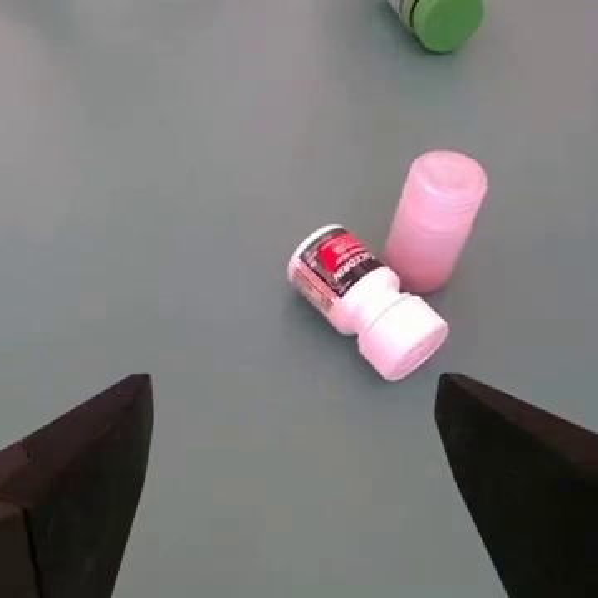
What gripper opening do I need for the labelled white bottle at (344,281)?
~3.4 cm
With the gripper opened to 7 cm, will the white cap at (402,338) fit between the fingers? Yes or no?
Yes
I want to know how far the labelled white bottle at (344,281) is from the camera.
~22.1 cm
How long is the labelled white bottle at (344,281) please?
~7.0 cm
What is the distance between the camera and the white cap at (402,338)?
~20.8 cm
